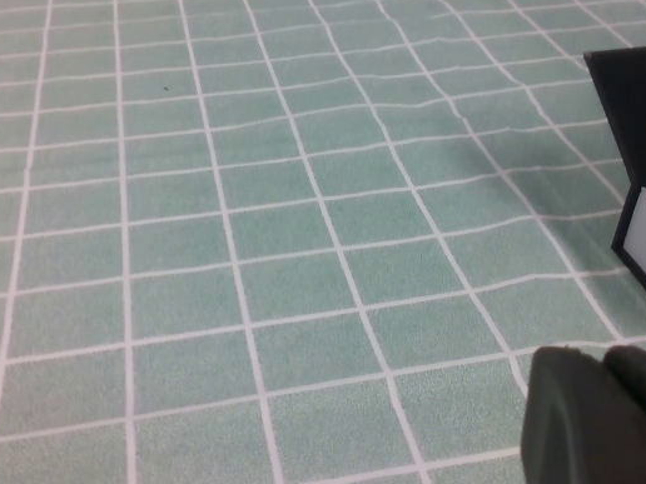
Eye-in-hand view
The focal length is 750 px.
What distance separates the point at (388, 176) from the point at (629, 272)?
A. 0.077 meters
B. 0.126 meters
B

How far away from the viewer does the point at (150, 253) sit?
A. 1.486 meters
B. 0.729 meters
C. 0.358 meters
C

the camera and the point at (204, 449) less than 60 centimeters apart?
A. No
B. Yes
B

